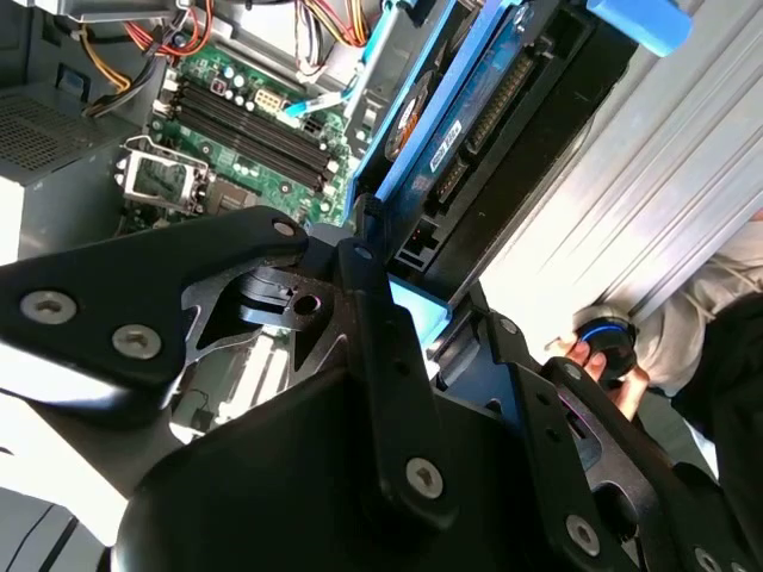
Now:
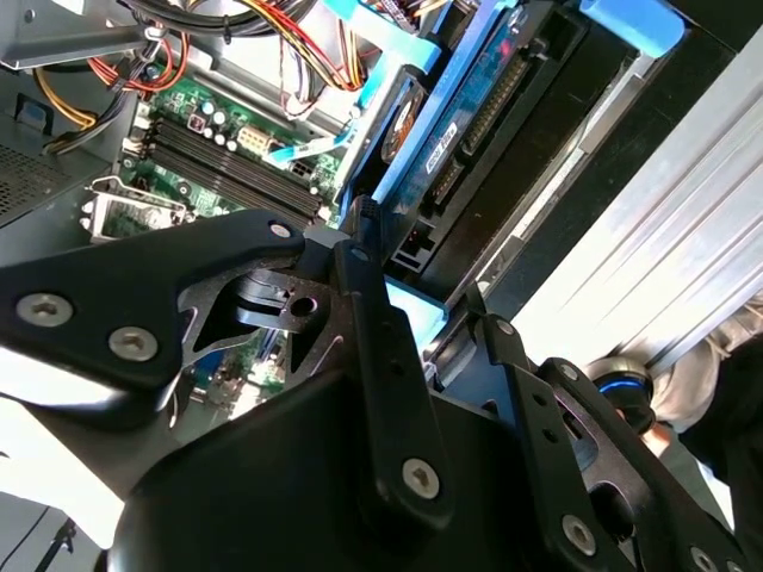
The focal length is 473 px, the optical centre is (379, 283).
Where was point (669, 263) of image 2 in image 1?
[646, 214]
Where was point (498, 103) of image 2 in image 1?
moved
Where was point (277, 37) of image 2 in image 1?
[292, 4]
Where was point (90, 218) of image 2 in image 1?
[123, 174]
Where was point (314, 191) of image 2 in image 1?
[323, 147]
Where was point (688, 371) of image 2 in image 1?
[676, 332]
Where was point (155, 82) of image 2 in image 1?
[182, 49]
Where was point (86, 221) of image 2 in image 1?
[120, 176]
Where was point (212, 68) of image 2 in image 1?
[232, 37]
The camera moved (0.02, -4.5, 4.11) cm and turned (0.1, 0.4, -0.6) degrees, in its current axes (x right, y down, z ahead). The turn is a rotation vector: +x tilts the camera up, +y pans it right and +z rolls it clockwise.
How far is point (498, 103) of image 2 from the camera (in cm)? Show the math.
Match in image 1: it moved, so can't triangulate
Depth ≈ 12.0 cm
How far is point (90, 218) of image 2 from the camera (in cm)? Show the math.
Match in image 1: (123, 174)
Lens distortion: small
Corrected for the turn = (123, 174) rotated by (-0.1, -0.4, 0.6) degrees = (120, 172)
Parallax in y = 172 - 218 = -46 px
Pixels from centre = 172 - 283 = -111 px
Depth = (focal length · move down - pixels from centre · move ahead) / parallax = (473 · (-4.5) - (-111) · 4.11) / (-46) = (-2128.5 - (-456.21)) / (-46) = -1672.29 / (-46) = 36.4 cm
